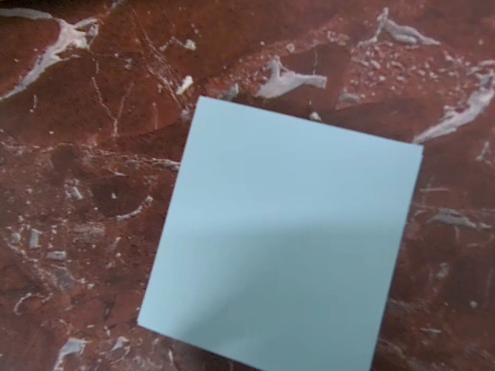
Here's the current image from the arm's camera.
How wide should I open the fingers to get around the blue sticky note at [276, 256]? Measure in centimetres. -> Best guess: 7.7 centimeters.
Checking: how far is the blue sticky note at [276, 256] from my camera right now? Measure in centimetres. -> It's about 11.7 centimeters away.
